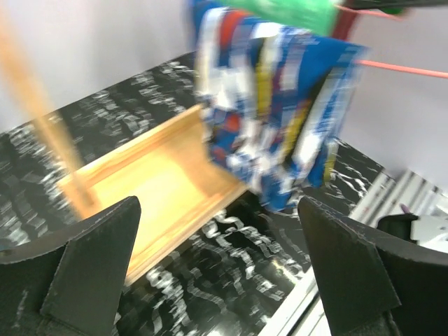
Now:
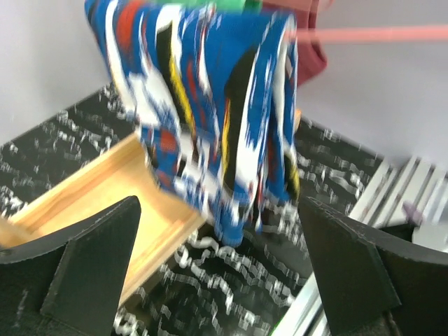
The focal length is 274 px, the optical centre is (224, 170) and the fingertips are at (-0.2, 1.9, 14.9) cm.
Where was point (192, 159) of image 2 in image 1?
[253, 140]
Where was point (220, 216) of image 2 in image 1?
[269, 189]
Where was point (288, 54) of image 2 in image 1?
[359, 75]
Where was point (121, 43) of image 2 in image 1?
[220, 41]
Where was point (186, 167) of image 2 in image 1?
[244, 146]
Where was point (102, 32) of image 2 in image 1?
[202, 29]
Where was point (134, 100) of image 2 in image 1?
[217, 86]
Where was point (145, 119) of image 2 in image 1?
[221, 103]
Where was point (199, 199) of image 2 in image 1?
[248, 173]
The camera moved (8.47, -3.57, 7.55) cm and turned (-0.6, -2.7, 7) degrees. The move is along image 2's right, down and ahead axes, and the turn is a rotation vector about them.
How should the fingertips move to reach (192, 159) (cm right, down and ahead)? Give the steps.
Match in image 1: (253, 140)
Lens distortion: small
With the camera's turn undone = (253, 140) rotated by (0.6, 2.7, -7) degrees = (262, 133)
Disparity in x = 262 - 192 = 70 px
Pixels from centre = 262 - 224 = 38 px
Depth = (focal length · move right - pixels from centre · move ahead) / disparity = (274 · 8.47 - 38 · 7.55) / 70 = (2320.78 - 286.9) / 70 = 2033.88 / 70 = 29.1 cm
Right of the camera = (x - centre x) · depth / focal length = (192 - 224) · 29.1 / 274 = -3.4 cm
Down from the camera = (y - centre y) · depth / focal length = (159 - 170) · 29.1 / 274 = -1.2 cm
Offset = (right, down, depth) - fingertips = (-3.4, -1.2, 29.1) - (-0.2, 1.9, 14.9) = (-3.2, -3.1, 14.2) cm
Between the fingers? no
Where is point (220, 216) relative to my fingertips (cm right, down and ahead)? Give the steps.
Match in image 1: (269, 189)
Lens distortion: small
With the camera's turn undone = (269, 189) rotated by (0.6, 2.7, -7) degrees = (284, 180)
Disparity in x = 284 - 220 = 64 px
Pixels from centre = 284 - 224 = 60 px
Depth = (focal length · move right - pixels from centre · move ahead) / disparity = (274 · 8.47 - 60 · 7.55) / 64 = (2320.78 - 453) / 64 = 1867.78 / 64 = 29.2 cm
Right of the camera = (x - centre x) · depth / focal length = (220 - 224) · 29.2 / 274 = -0.4 cm
Down from the camera = (y - centre y) · depth / focal length = (216 - 170) · 29.2 / 274 = 4.9 cm
Offset = (right, down, depth) - fingertips = (-0.4, 4.9, 29.2) - (-0.2, 1.9, 14.9) = (-0.2, 3.0, 14.3) cm
Between the fingers? no
